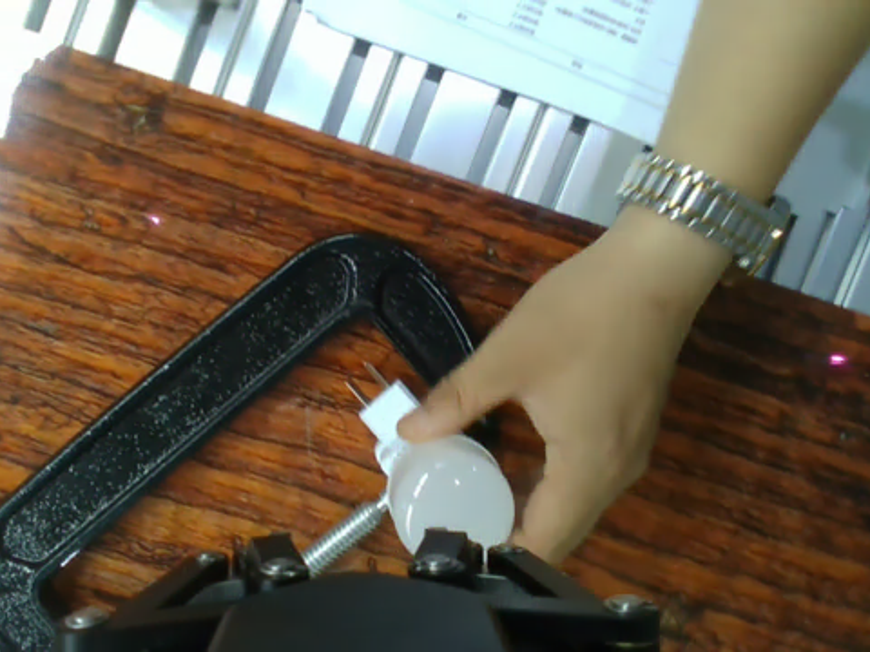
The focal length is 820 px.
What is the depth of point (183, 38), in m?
0.416
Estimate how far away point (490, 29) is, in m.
0.415
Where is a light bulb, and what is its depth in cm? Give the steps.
Position in the image: (448, 489)
Endpoints: (388, 498), (510, 487)
Size in pixels = √((510 - 388)² + (498 - 487)²) = 122 px
Actual size ≈ 4.9 cm
Distance from the camera = focal length · actual size / size in pixels = 820 · 4.9 / 122 = 32.9 cm
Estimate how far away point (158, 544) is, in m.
0.426
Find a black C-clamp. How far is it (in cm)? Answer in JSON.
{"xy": [356, 278], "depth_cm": 40.8}
